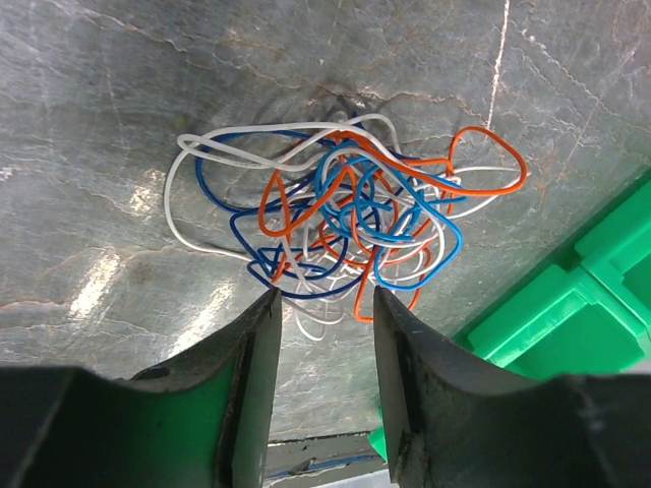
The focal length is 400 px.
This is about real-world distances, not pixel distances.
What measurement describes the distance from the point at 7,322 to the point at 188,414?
151mm

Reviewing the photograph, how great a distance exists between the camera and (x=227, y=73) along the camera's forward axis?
0.421ft

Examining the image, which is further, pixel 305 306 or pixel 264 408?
pixel 305 306

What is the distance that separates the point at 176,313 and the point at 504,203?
20.0 cm

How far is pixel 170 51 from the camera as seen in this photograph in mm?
117

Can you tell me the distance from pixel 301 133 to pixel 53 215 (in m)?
0.091

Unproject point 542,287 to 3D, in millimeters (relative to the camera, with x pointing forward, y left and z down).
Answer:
(330, -176, 35)

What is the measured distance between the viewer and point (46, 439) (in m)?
0.031

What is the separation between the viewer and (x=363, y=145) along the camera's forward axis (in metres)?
0.146

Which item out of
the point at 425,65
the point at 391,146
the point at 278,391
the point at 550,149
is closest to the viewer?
the point at 425,65

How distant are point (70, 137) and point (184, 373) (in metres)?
0.092

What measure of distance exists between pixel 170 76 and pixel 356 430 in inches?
15.60

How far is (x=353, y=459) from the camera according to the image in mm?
482

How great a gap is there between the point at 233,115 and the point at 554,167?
0.203 metres

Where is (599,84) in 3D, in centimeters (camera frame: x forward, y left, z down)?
(21.1, -14.3, -8.6)

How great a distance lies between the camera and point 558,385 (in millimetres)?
34

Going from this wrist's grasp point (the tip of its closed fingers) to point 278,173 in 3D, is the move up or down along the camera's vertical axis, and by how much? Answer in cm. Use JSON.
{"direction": "up", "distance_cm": 4.8}

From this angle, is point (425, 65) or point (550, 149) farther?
point (550, 149)

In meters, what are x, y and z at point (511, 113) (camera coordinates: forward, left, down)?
(0.197, -0.089, -0.065)

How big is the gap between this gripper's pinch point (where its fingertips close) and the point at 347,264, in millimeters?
66

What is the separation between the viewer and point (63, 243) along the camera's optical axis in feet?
0.469

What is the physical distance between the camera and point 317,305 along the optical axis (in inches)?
9.34

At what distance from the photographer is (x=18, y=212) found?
129 mm

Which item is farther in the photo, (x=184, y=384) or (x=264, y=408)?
(x=264, y=408)

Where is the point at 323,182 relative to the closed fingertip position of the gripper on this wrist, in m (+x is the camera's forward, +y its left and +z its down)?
(0.009, 0.001, -0.044)

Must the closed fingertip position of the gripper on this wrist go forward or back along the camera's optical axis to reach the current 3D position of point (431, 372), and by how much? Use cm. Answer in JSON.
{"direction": "back", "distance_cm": 7.8}

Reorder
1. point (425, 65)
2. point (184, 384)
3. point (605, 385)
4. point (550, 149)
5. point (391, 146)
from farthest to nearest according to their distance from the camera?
point (550, 149)
point (391, 146)
point (425, 65)
point (184, 384)
point (605, 385)
